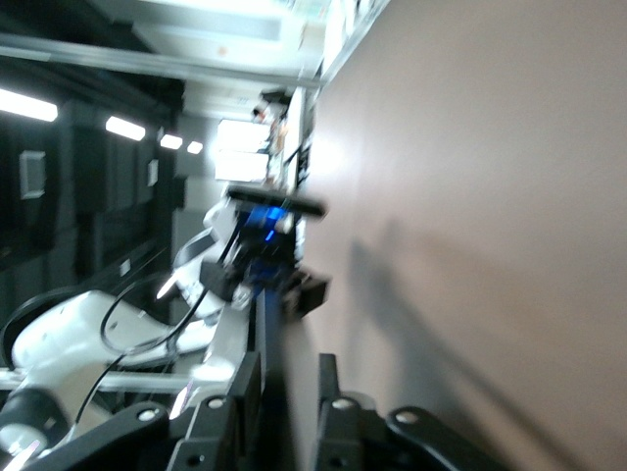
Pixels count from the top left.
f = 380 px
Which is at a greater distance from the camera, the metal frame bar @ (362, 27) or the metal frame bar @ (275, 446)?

metal frame bar @ (362, 27)

